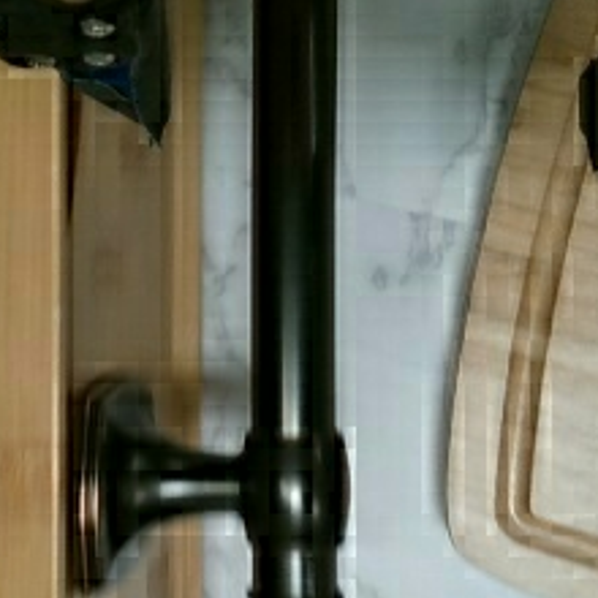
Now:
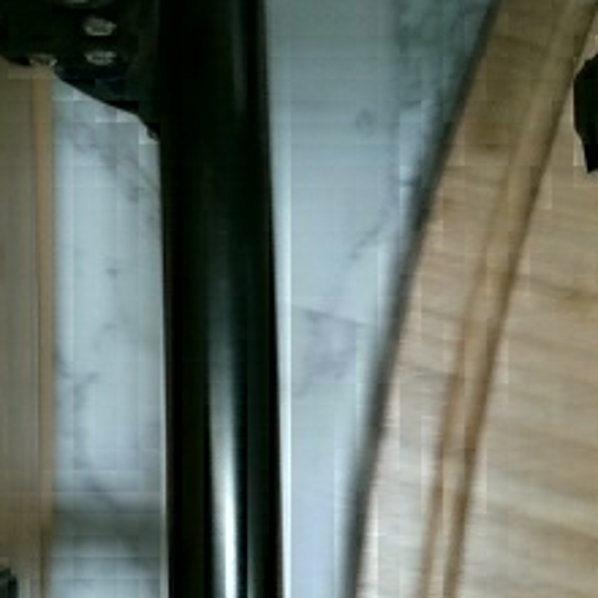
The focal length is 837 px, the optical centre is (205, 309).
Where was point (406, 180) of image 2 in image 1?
[496, 97]
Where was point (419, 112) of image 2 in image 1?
[509, 41]
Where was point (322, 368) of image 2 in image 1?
[420, 259]
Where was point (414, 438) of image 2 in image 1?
[497, 312]
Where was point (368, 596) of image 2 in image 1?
[457, 441]
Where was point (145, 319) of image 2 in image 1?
hidden
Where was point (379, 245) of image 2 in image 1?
[472, 154]
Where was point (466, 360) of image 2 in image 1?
[541, 245]
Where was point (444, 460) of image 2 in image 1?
[523, 330]
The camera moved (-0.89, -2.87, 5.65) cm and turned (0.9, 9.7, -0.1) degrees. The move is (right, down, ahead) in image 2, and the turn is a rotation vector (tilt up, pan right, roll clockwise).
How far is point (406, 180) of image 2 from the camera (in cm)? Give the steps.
Match in image 1: (496, 97)
Lens distortion: small
With the camera's turn undone = (496, 97) rotated by (-0.9, -9.7, 0.1) degrees = (344, 120)
Disparity in x = 344 - 406 = -62 px
Pixels from centre = 344 - 205 = 139 px
Depth = (focal length · move right - pixels from centre · move ahead) / disparity = (837 · (-0.89) - 139 · 5.65) / (-62) = (-744.93 - 785.35) / (-62) = -1530.28 / (-62) = 24.7 cm
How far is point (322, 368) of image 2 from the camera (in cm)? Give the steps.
Match in image 1: (420, 259)
Lens distortion: small
With the camera's turn undone = (420, 259) rotated by (-0.9, -9.7, 0.1) degrees = (274, 274)
Disparity in y = 274 - 368 = -94 px
Pixels from centre = 274 - 309 = -35 px
Depth = (focal length · move down - pixels from centre · move ahead) / disparity = (837 · (-2.87) - (-35) · 5.65) / (-94) = (-2402.19 - (-197.75)) / (-94) = -2204.44 / (-94) = 23.5 cm
